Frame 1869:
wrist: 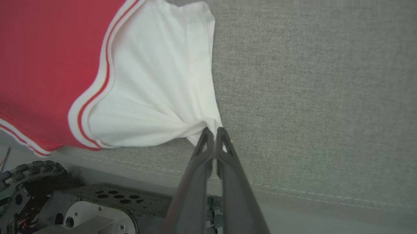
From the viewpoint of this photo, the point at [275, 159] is 12.3 centimetres away.
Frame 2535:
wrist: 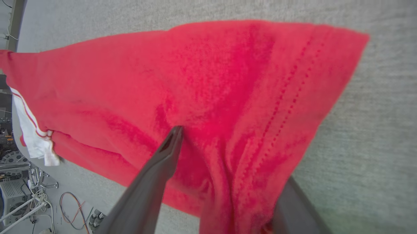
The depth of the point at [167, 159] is 8.0 centimetres.
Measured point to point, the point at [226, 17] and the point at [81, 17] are 14.9 centimetres apart.
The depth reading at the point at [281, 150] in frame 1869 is 12.1 centimetres.
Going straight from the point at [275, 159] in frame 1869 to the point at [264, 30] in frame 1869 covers 9.5 centimetres.
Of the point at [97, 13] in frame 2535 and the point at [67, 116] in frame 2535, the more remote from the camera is the point at [67, 116] in frame 2535.
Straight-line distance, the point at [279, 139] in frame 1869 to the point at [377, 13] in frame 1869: 10.8 centimetres.
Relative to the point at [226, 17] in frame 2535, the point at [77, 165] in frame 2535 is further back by 9.7 centimetres.
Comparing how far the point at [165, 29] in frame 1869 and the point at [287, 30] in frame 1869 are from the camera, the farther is the point at [165, 29] in frame 1869.
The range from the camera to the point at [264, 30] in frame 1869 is 11.3 centimetres.
